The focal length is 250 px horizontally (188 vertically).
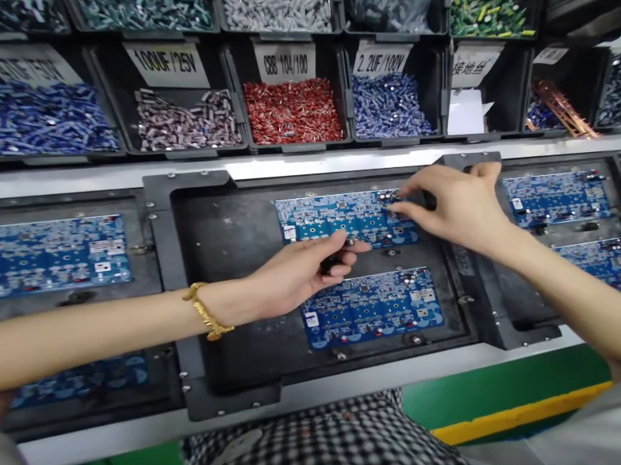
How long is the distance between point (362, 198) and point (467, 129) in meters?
0.391

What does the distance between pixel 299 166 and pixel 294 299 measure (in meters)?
0.199

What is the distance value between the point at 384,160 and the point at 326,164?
0.074m

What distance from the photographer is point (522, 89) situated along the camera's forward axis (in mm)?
312

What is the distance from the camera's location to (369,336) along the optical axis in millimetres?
260

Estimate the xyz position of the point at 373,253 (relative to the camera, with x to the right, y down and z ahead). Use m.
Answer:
(0.075, 0.034, 0.285)

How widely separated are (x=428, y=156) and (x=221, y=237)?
0.286 meters

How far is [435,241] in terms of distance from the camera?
291 millimetres

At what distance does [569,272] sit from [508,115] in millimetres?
299

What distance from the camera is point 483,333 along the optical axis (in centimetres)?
24.9

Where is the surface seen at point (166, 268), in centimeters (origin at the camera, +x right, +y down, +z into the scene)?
(-12.5, 4.3, 23.0)

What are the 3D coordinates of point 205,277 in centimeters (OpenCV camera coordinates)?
(-11.0, 6.5, 27.3)

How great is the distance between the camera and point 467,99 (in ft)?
1.630

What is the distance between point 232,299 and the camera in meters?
0.181

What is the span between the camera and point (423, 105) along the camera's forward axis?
328 millimetres

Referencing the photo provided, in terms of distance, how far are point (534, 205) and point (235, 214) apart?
0.390 m

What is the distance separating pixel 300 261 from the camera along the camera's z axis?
19.7 centimetres

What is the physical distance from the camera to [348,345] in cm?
25.8
